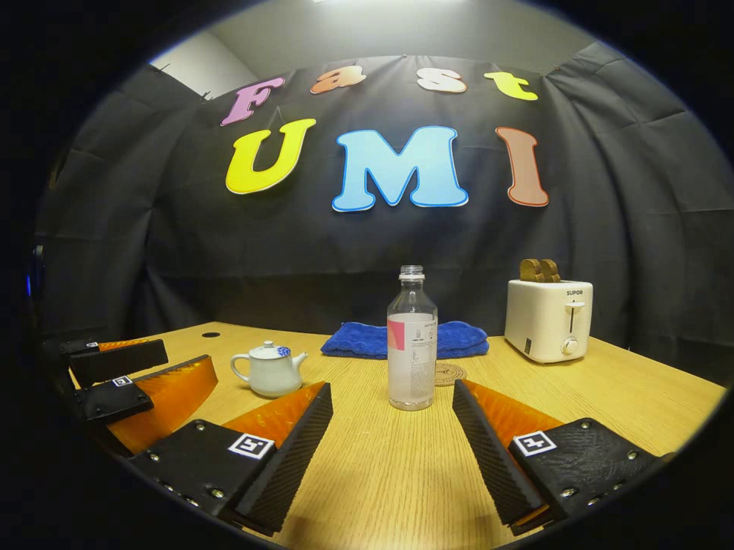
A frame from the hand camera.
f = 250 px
### Camera-to-point (x=427, y=240) range, in mm?
582

### Looking at this photo, what's the depth of point (x=198, y=351), in mm?
438

### depth from camera for point (x=470, y=339)
I need it in mm.
437

